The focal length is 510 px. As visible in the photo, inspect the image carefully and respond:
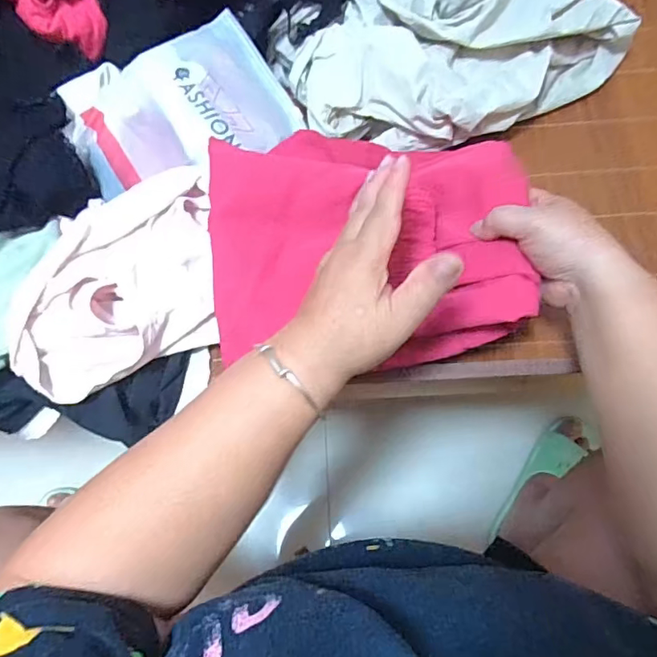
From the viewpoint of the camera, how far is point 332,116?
0.496 metres

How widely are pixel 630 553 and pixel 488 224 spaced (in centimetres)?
24.2

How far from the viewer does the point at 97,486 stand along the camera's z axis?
29.9 centimetres

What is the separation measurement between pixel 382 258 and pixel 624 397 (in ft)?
0.594

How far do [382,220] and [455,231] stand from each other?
11.2 cm

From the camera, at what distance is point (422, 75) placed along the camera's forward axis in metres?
0.460

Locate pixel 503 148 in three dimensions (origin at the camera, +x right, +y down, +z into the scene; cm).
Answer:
(15.6, -16.0, 44.7)

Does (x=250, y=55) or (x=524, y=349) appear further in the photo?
(x=250, y=55)

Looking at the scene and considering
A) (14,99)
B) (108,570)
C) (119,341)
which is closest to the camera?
(108,570)

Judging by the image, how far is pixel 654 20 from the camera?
0.568m

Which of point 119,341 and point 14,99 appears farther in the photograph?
point 14,99

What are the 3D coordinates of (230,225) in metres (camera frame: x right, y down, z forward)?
(-0.077, -0.082, 0.406)

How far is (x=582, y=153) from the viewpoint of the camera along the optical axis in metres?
0.516

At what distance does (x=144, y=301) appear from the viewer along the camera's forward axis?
41.0cm

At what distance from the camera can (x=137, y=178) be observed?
17.51 inches

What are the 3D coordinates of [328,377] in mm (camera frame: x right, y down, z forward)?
(0, 28, 300)

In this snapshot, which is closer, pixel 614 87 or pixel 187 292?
pixel 187 292

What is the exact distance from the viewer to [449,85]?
46.4 cm

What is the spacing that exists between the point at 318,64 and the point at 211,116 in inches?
4.97

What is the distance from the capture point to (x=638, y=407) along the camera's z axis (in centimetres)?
31.9

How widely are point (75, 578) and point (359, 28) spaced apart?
501 mm

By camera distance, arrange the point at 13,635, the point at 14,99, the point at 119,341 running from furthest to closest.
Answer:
the point at 14,99 → the point at 119,341 → the point at 13,635

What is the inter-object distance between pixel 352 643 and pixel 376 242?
20.8 centimetres
